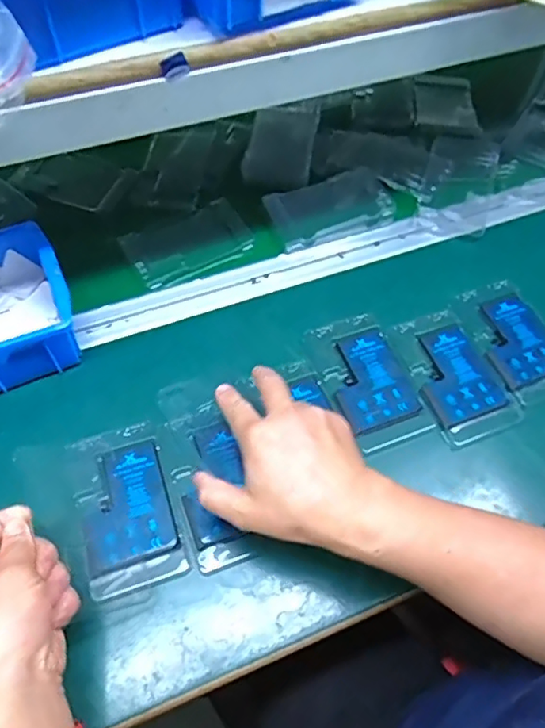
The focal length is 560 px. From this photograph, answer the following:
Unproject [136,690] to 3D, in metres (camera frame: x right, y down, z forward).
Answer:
(-0.092, 0.220, 0.379)

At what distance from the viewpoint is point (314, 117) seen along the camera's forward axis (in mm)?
677

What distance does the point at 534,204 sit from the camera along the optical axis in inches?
24.35

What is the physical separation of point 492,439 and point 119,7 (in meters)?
0.421

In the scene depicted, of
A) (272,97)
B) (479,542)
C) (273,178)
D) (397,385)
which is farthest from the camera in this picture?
(273,178)

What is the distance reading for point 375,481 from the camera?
365mm

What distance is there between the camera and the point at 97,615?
1.303 ft

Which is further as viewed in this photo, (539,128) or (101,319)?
(539,128)

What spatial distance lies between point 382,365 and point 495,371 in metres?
0.103

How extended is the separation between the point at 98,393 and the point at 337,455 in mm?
245

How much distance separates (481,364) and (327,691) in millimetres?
334

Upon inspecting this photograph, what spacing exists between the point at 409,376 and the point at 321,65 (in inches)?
10.67

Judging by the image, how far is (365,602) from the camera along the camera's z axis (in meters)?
0.409

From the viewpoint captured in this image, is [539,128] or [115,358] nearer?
[115,358]

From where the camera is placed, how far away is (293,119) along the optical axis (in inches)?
26.32

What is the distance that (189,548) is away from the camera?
0.426 m

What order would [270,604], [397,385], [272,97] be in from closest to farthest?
[270,604], [272,97], [397,385]

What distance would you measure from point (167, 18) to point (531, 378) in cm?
41.2

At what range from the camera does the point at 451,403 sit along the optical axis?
0.495 m

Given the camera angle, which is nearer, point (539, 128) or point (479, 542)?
point (479, 542)

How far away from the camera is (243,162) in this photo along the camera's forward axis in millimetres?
635

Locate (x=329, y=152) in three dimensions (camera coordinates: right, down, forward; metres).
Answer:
(0.068, -0.250, 0.664)

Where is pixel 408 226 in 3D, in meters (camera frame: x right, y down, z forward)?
(0.147, -0.148, 0.607)
